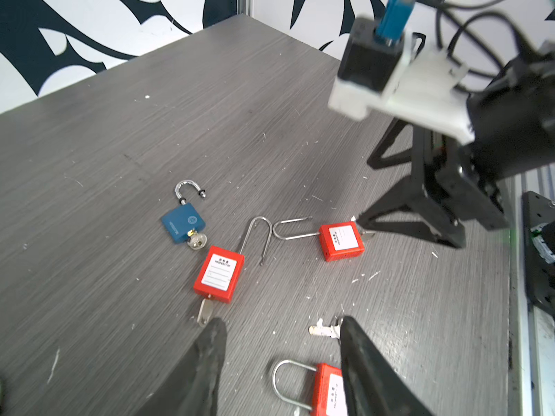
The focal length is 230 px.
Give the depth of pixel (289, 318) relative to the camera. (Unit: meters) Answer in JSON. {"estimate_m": 0.251}
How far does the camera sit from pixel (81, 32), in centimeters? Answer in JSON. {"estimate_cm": 39.1}
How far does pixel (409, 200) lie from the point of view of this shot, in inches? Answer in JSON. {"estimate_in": 6.0}
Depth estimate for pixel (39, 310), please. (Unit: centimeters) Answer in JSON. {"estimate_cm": 22.8}
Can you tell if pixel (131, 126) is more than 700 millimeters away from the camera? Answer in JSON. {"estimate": false}
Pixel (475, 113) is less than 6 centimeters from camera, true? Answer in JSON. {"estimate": false}
